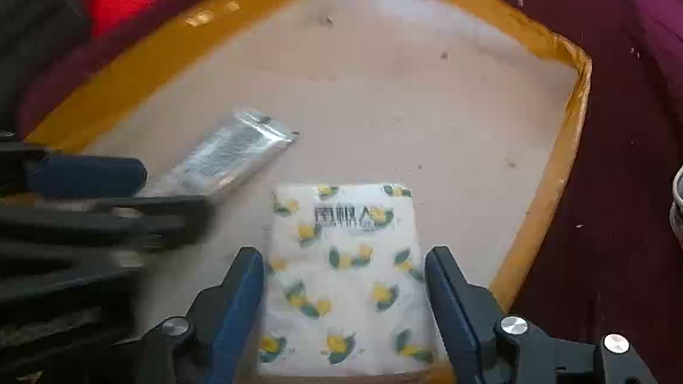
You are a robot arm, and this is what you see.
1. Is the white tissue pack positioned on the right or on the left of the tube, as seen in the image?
right
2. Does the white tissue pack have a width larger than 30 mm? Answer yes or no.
yes
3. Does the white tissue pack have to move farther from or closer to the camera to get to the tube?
farther
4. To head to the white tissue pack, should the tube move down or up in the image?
down
